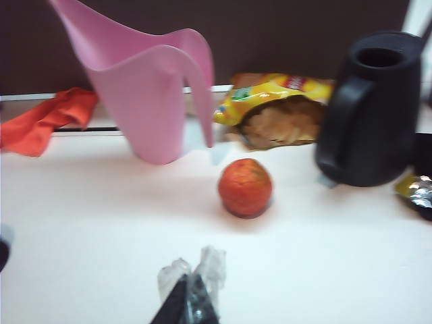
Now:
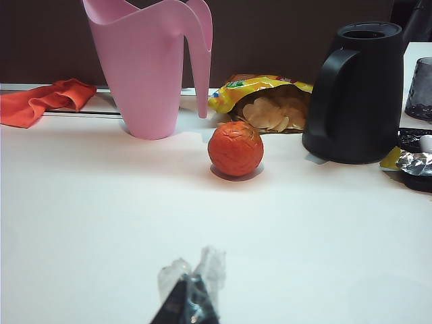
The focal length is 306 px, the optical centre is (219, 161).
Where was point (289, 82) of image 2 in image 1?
[299, 88]
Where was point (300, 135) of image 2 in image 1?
[312, 146]
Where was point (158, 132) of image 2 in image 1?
[167, 157]
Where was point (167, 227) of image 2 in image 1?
hidden
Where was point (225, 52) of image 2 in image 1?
[226, 50]
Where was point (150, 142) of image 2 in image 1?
[160, 168]
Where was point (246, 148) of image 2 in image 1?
[254, 193]
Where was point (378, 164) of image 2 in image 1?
[393, 186]
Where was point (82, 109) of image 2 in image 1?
[87, 126]
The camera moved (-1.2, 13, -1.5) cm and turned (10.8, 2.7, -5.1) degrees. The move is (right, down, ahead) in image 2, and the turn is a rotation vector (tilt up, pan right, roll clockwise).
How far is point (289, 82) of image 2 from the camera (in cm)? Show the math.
Match in image 1: (299, 88)
Lens distortion: small
Without the rotation = (299, 88) rotated by (-10.8, -2.7, 5.1) degrees = (285, 154)
Shift in y = 154 - 82 = 72 px
Pixels from centre = 154 - 161 = -7 px
Depth = (focal length · move down - pixels from centre · move ahead) / shift = (306 · 13 - (-7) · (-1.5)) / 72 = (3978 - 10.5) / 72 = 3967.5 / 72 = 55.1 cm
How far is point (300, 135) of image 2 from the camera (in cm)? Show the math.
Match in image 1: (312, 146)
Lens distortion: small
Without the rotation = (312, 146) rotated by (-10.8, -2.7, 5.1) degrees = (296, 211)
Shift in y = 211 - 135 = 76 px
Pixels from centre = 211 - 161 = 50 px
Depth = (focal length · move down - pixels from centre · move ahead) / shift = (306 · 13 - 50 · (-1.5)) / 76 = (3978 - (-75)) / 76 = 4053 / 76 = 53.3 cm
